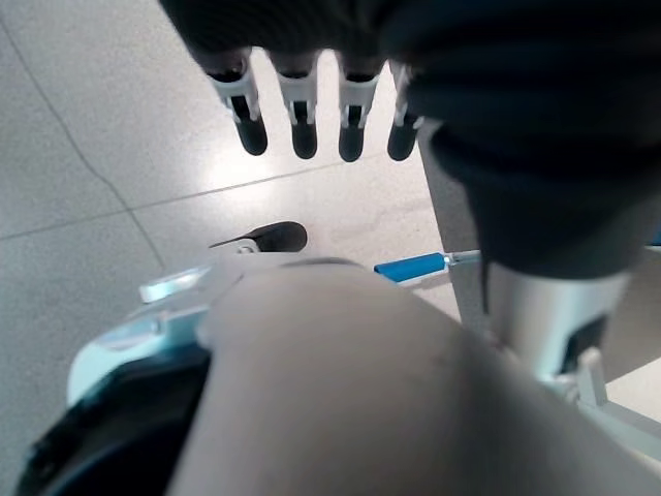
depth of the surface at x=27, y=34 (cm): 55
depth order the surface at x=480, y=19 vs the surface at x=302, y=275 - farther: surface at x=302, y=275
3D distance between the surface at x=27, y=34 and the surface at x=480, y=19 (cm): 82
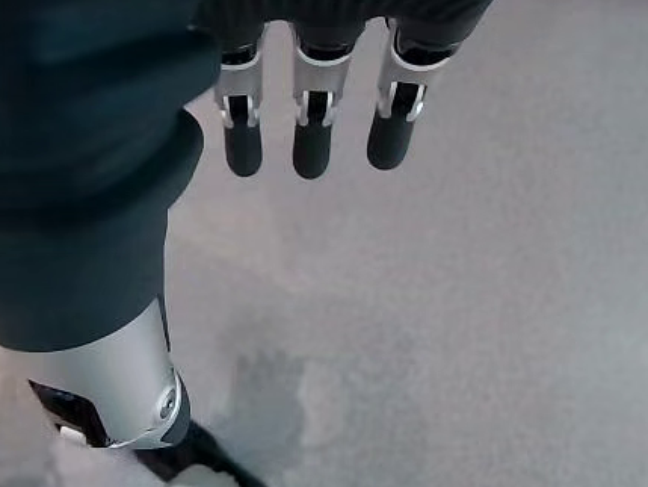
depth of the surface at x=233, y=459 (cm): 55
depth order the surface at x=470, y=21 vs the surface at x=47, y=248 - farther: surface at x=470, y=21
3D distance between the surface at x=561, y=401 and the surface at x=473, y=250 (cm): 22
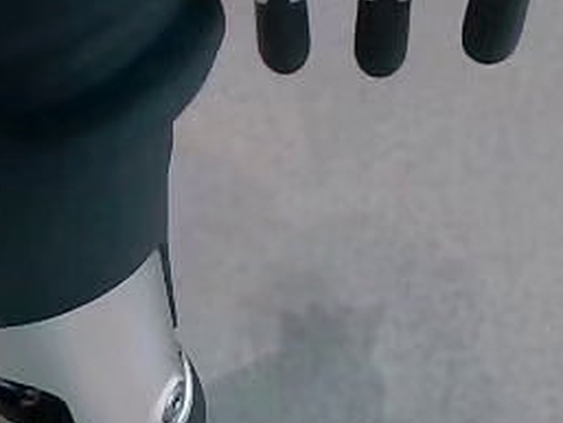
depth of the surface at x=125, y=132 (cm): 9
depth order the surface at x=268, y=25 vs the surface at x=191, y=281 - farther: surface at x=191, y=281
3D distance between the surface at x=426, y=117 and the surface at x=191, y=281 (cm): 27
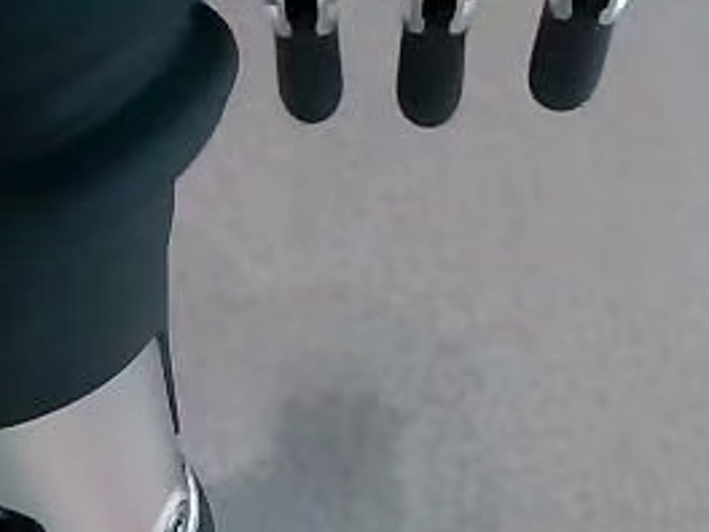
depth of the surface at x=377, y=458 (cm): 58
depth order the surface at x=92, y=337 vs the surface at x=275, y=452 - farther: surface at x=275, y=452
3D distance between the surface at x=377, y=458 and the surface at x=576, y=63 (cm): 44
